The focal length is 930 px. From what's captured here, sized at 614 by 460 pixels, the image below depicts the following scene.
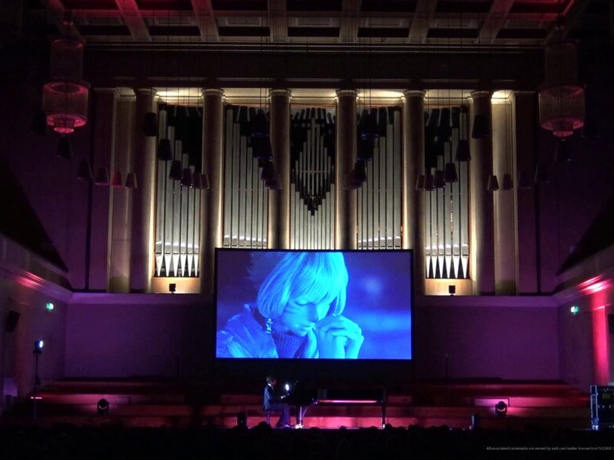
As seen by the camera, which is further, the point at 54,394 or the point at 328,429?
the point at 54,394

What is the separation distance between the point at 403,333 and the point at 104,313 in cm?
583

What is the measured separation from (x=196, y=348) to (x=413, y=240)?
15.7 ft

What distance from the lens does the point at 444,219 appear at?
1879cm

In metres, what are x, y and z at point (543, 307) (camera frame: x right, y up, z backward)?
(4.68, -1.54, -18.37)

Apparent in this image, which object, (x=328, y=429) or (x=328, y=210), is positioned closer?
(x=328, y=429)

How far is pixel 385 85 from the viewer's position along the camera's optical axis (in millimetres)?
18708

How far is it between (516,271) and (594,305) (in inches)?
96.3

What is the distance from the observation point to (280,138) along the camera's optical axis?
18754 millimetres

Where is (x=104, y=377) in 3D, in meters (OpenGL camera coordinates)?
(-3.91, -2.85, -17.95)

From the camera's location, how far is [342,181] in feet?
60.9

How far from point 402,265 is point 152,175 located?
5373 millimetres

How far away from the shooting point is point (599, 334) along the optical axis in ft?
52.9

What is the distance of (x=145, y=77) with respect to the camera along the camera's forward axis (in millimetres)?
18711

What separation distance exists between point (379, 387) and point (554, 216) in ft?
16.5

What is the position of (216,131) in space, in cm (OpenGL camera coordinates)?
(-183, 199, -1878)

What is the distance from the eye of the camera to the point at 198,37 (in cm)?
1833

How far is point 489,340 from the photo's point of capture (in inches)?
720

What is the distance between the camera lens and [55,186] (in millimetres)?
18568

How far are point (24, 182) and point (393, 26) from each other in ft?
26.0

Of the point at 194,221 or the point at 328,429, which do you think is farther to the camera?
the point at 194,221
